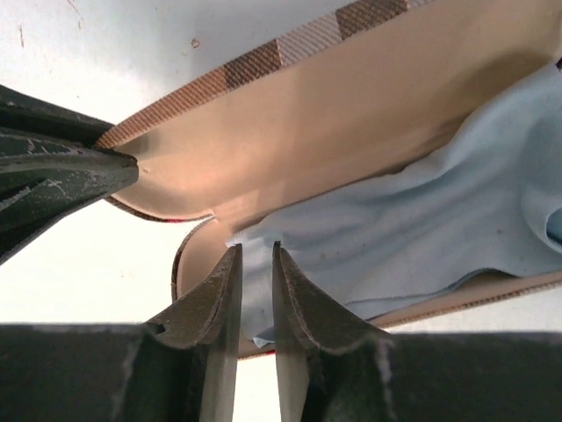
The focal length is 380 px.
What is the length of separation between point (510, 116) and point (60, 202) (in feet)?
0.474

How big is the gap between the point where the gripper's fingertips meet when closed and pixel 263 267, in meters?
0.008

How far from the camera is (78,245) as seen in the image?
0.725 feet

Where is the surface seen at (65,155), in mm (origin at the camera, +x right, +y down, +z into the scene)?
(-60, -15, 101)

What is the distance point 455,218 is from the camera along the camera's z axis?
131 mm

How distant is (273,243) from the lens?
0.152m

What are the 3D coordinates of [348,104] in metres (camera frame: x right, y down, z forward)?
(0.021, -0.033, 0.118)

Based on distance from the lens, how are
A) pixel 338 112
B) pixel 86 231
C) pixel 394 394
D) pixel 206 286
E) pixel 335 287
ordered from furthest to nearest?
pixel 86 231 > pixel 335 287 > pixel 338 112 > pixel 206 286 > pixel 394 394

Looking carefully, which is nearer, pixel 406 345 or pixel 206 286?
pixel 406 345

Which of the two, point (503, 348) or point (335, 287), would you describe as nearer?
point (503, 348)

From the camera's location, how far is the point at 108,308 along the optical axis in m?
0.227

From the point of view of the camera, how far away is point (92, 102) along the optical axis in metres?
0.191

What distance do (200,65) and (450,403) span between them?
0.552ft

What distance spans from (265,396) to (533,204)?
0.162m

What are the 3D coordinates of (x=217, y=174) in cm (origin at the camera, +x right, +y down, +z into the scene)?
(-2.4, -1.4, 14.3)

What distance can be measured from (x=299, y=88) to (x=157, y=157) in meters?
0.055

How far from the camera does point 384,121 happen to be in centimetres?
12.9

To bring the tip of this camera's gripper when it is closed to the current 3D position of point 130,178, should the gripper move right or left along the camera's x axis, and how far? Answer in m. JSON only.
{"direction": "left", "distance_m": 0.044}

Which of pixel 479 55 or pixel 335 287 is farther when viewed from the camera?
pixel 335 287

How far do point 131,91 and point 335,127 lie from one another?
112 millimetres

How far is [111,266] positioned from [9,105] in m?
0.141

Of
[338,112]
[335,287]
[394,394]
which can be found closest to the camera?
[394,394]

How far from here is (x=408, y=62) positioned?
0.108 m

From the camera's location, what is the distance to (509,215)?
12.5 centimetres

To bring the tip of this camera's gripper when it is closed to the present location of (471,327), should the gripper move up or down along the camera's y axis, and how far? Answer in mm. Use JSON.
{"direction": "down", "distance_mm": 33}

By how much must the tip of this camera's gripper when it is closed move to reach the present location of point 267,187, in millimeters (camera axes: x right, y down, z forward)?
(4, -26, 3)

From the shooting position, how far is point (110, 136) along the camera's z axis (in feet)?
0.385
